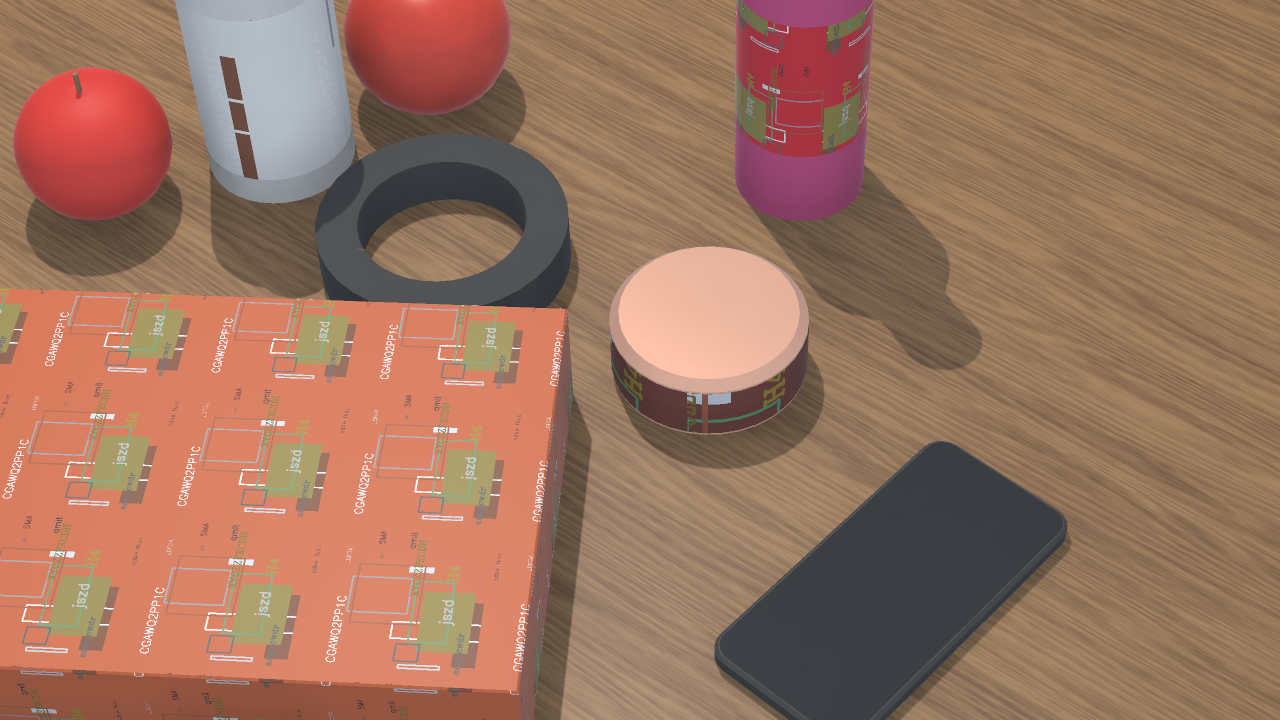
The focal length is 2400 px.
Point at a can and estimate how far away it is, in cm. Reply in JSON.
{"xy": [709, 340], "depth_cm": 100.6}
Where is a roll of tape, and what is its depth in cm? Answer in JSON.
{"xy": [445, 178], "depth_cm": 110.6}
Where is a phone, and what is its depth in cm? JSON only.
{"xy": [891, 590], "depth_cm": 95.0}
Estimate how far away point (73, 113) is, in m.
1.068
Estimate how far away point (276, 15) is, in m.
1.038
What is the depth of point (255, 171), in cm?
110.3
